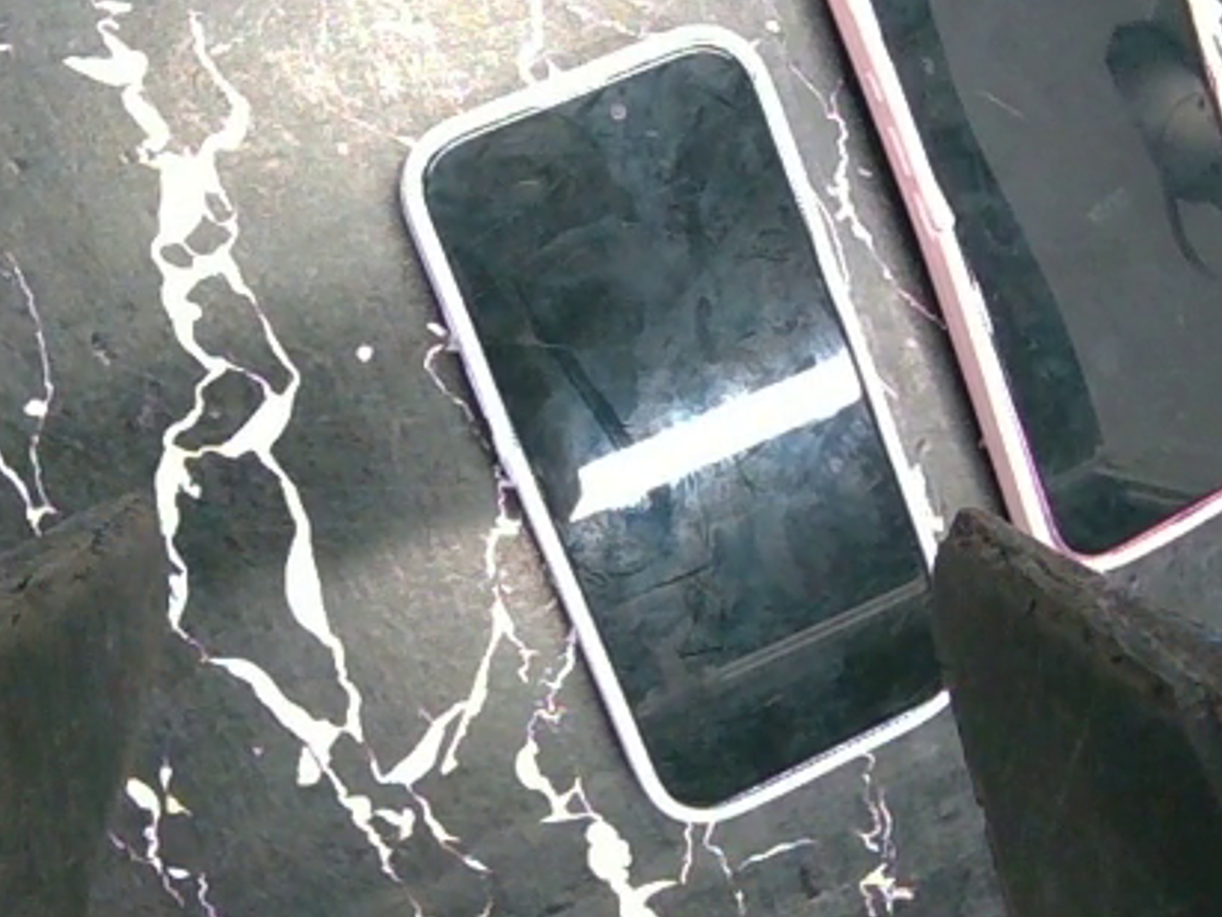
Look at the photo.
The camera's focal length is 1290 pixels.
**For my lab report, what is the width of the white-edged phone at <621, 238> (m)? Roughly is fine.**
0.07 m.

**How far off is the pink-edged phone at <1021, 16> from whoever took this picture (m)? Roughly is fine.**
0.26 m.

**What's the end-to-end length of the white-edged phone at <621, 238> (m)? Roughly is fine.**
0.15 m.

